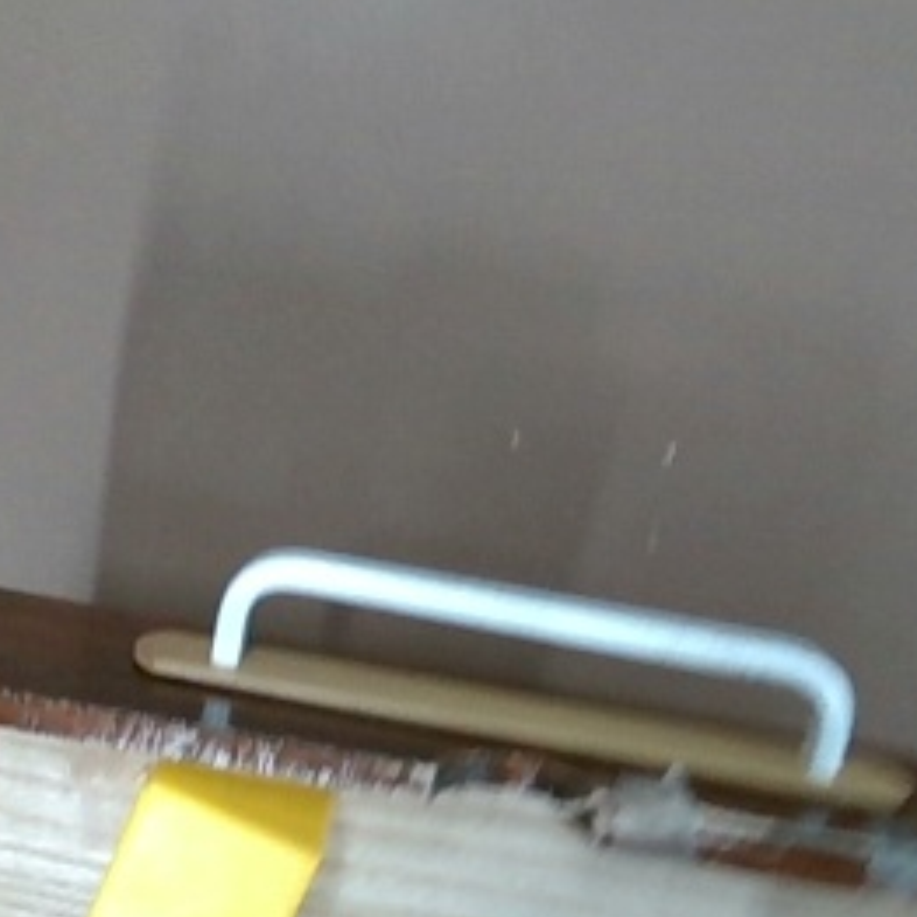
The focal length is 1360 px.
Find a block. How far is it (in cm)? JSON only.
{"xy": [204, 880], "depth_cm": 35.2}
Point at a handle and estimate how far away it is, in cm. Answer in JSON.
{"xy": [533, 628], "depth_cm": 35.5}
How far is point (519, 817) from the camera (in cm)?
40.0
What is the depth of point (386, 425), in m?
0.479
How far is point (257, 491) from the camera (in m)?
0.488
